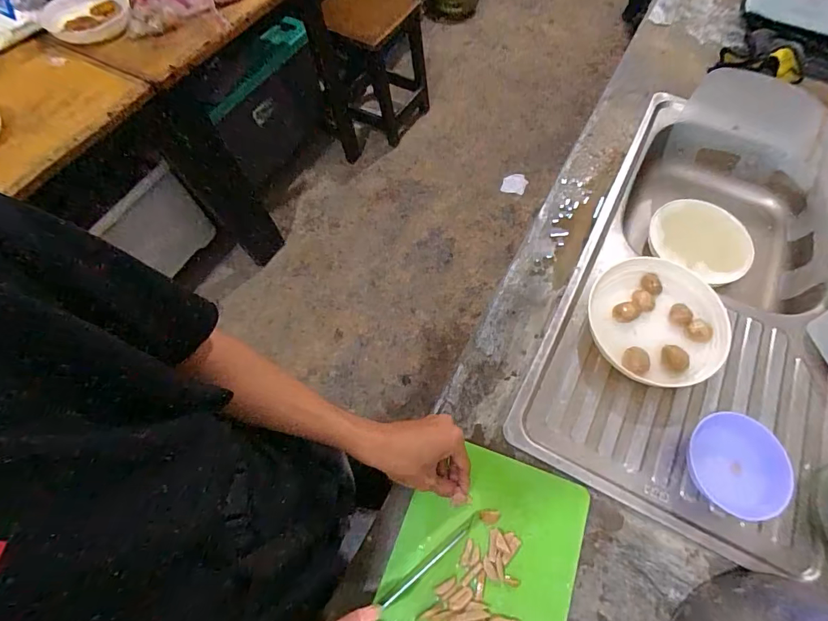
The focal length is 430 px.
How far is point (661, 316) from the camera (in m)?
0.59
